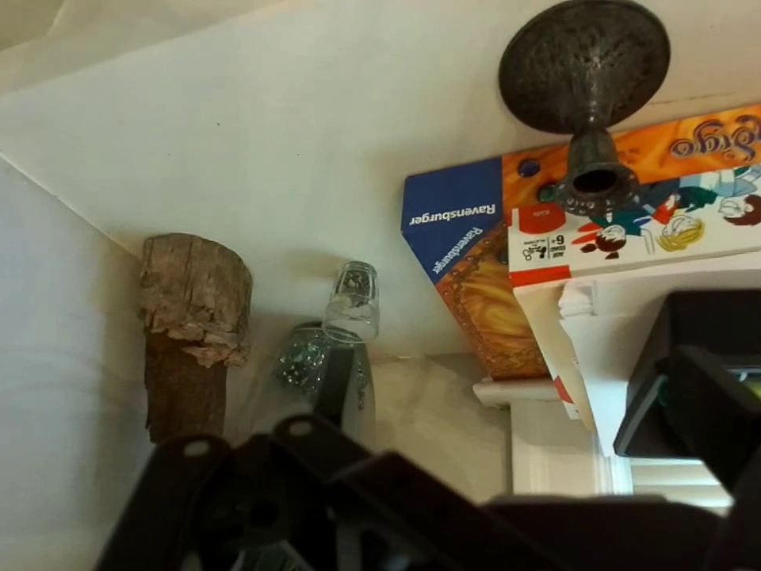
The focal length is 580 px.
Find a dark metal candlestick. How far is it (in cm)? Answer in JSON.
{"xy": [587, 56], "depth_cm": 30.9}
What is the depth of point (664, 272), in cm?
30.5
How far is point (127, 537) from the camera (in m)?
0.09
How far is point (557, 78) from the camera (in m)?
0.32
